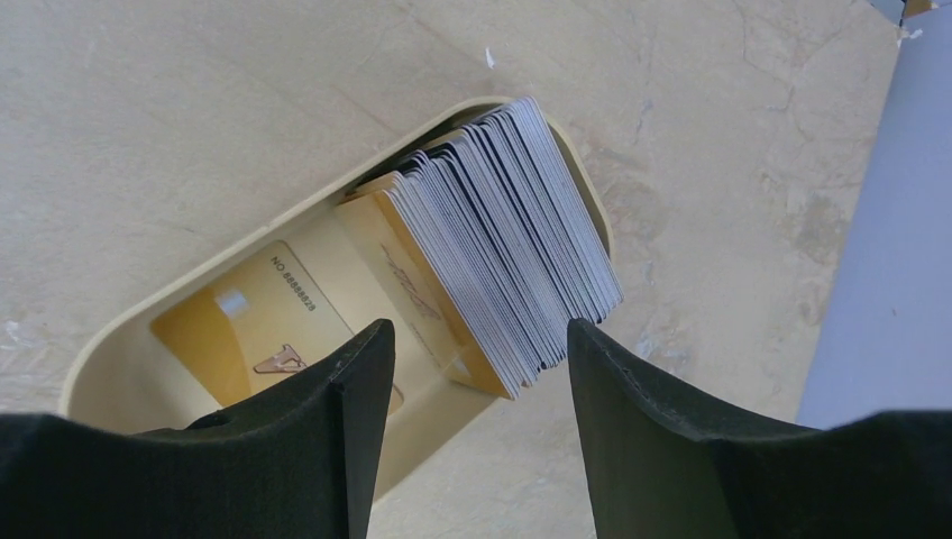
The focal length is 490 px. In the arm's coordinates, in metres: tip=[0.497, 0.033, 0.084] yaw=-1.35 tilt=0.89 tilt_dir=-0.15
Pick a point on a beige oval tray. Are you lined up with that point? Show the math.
Beige oval tray: pixel (134, 392)
Where the gripper would land if lowered straight down: (463, 320)
Offset right in the picture ≈ -0.105 m
Offset up in the picture ≈ -0.028 m
Picture right, in the arm's axes = (cos(yaw), sin(yaw)) = (cos(-1.35), sin(-1.35)) = (0.219, -0.976)
Picture up, in the arm's axes = (-sin(yaw), cos(yaw)) = (0.976, 0.219)
Move = offset right * picture right + offset up * picture up = -0.105 * (0.219, -0.976) + (-0.028) * (0.976, 0.219) = (-0.050, 0.096) m
New position = tip + move = (0.497, 0.033) + (-0.050, 0.096) = (0.447, 0.129) m
Distance to move = sqrt((-0.050)^2 + 0.096^2) = 0.108 m
Lined up (within 0.02 m)? 0.108 >= 0.02, so no
